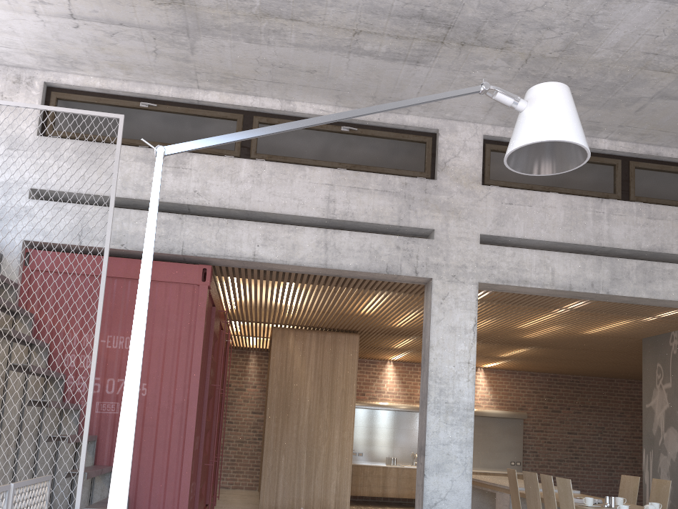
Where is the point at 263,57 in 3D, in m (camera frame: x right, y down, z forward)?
(-0.74, -1.92, 6.56)

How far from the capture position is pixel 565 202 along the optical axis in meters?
7.41

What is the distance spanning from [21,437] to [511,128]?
627 cm

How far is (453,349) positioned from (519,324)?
2.92 meters

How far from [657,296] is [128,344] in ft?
19.5

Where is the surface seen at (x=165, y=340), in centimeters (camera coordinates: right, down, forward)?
(-183, 90, 653)

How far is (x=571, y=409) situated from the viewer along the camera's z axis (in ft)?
48.7

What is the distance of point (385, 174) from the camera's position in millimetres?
7214

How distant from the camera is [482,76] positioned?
6624mm

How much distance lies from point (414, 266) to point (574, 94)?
2405mm

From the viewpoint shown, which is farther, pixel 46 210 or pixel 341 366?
pixel 341 366

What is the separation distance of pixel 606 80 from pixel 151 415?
570 centimetres

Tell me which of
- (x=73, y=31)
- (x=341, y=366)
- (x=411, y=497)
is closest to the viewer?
(x=73, y=31)

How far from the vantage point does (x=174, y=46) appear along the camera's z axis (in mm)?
6472

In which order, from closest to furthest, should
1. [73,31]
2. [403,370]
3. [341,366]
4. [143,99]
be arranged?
[73,31], [143,99], [341,366], [403,370]

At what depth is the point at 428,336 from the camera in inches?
270

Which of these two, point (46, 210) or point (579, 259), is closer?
point (46, 210)

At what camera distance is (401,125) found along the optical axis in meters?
7.42

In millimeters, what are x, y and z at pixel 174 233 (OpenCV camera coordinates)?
(-1738, -215, 6729)

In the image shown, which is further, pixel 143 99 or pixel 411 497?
pixel 411 497

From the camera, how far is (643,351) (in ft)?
31.9

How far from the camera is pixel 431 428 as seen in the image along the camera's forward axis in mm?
6506

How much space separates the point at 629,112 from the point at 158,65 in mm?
5020
